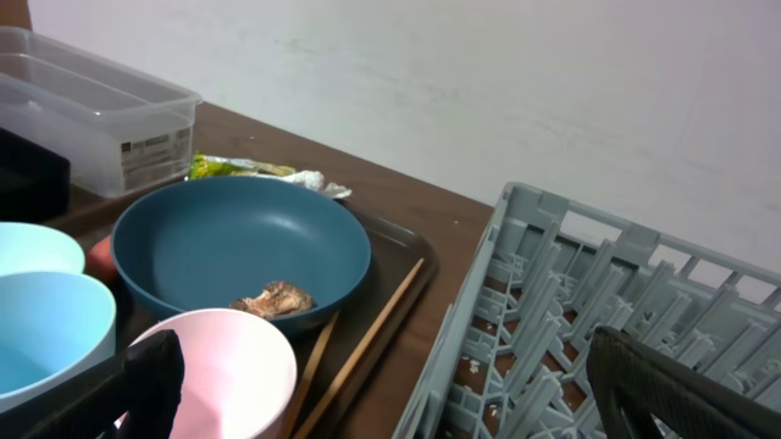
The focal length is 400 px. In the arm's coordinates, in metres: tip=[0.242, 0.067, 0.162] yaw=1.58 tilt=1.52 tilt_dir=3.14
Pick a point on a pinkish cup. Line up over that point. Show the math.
Pinkish cup: pixel (239, 359)
Where the gripper would land: below the image
Offset right in the image ≈ -0.054 m
Offset up in the image ≈ 0.066 m
Image right, in the arm's axes = (cos(yaw), sin(yaw)) = (cos(1.58), sin(1.58)) = (-0.009, 1.000)
Image up, in the arm's axes = (-sin(yaw), cos(yaw)) = (-1.000, -0.009)
Move = offset right × image right + offset up × image up = -0.054 × (-0.009, 1.000) + 0.066 × (-1.000, -0.009) = (-0.066, -0.055) m
Goal = tip + move = (0.242, 0.067) + (-0.066, -0.055) = (0.176, 0.012) m
Distance to move = √((-0.066)² + (-0.055)²) = 0.086 m
Lined up before moving (within 0.02 m)? 0.086 ≥ 0.02, so no
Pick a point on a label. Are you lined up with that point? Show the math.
Label: pixel (155, 156)
Where the gripper would land: below the image
Offset right in the image ≈ -0.235 m
Offset up in the image ≈ 0.338 m
Image right, in the arm's axes = (cos(yaw), sin(yaw)) = (cos(1.58), sin(1.58)) = (-0.009, 1.000)
Image up, in the arm's axes = (-sin(yaw), cos(yaw)) = (-1.000, -0.009)
Move = offset right × image right + offset up × image up = -0.235 × (-0.009, 1.000) + 0.338 × (-1.000, -0.009) = (-0.336, -0.238) m
Goal = tip + move = (0.242, 0.067) + (-0.336, -0.238) = (-0.094, -0.171) m
Distance to move = √((-0.336)² + (-0.238)²) = 0.412 m
Lined up (within 0.02 m)? 0.412 ≥ 0.02, so no
